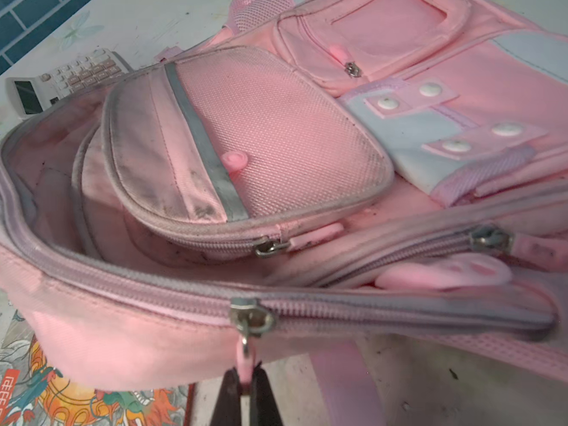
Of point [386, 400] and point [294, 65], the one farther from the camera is point [294, 65].
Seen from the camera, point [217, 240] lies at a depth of 135 millimetres.
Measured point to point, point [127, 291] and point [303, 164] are 114 millimetres apart.
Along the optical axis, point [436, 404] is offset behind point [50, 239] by 67 millimetres.
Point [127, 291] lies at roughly 87 millimetres from the camera.
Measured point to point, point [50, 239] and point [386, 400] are 198 millimetres apart.
